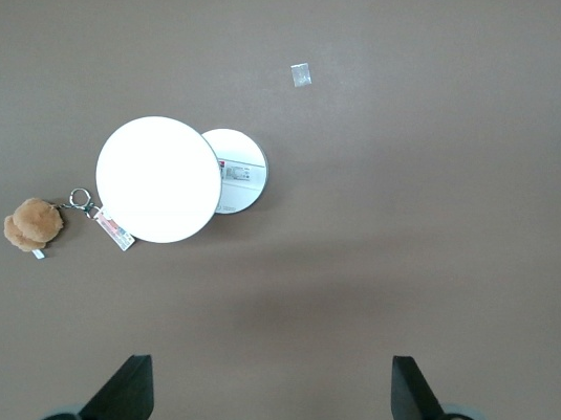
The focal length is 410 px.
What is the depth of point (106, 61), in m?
0.572
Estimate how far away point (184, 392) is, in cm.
64.6
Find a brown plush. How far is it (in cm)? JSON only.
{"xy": [36, 222], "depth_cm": 57.0}
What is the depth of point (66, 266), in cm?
61.6
